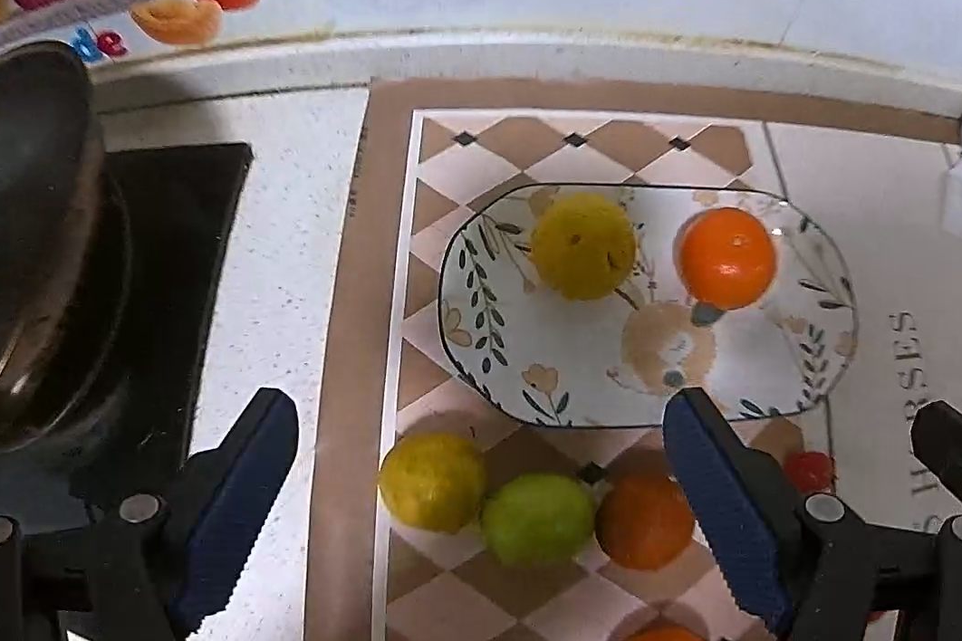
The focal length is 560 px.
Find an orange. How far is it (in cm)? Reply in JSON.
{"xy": [728, 257], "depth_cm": 31.0}
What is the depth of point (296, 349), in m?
0.35
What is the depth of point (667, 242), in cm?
36.7
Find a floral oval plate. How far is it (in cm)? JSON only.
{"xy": [823, 343], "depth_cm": 31.9}
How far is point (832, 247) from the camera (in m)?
0.34
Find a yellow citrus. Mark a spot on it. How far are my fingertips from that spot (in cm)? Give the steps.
Where the fingertips would meet: pixel (477, 386), depth ≈ 13.1 cm
Yellow citrus: pixel (583, 245), depth ≈ 30.6 cm
Forward = object depth - fingertip depth = 30.6 - 13.1 = 17.5 cm
Right of the fingertips ≈ 5.9 cm
Down from the fingertips ≈ -3.3 cm
Total distance = √(forward² + right² + down²) = √(17.5² + 5.9² + (-3.3)²) = 18.8 cm
